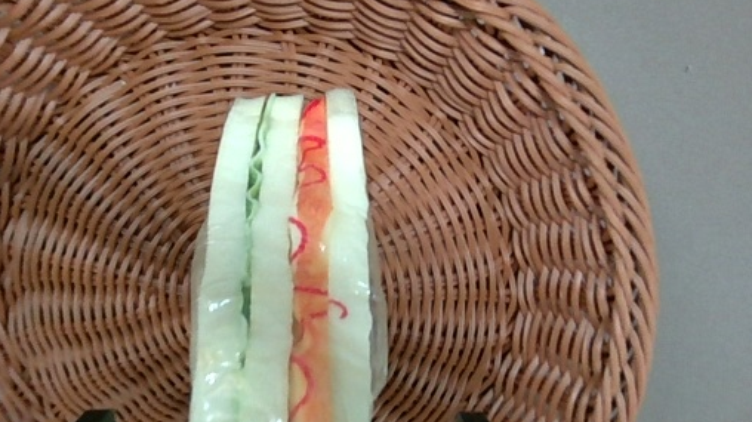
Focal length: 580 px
Is the strip of image to the left of the reddish-brown wicker basket at column 17, row 185 wider than the strip to its right?
a) yes
b) no
=> b
Which half of the picture (left or right) would you mask so that the part of the reddish-brown wicker basket at column 17, row 185 stays visible?
a) right
b) left
=> a
